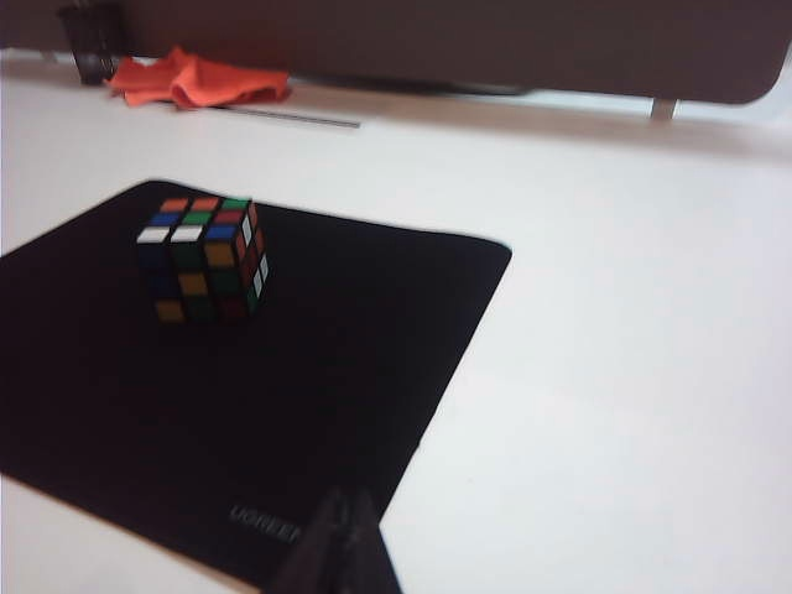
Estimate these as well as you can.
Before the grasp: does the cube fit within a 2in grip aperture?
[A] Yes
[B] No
[B]
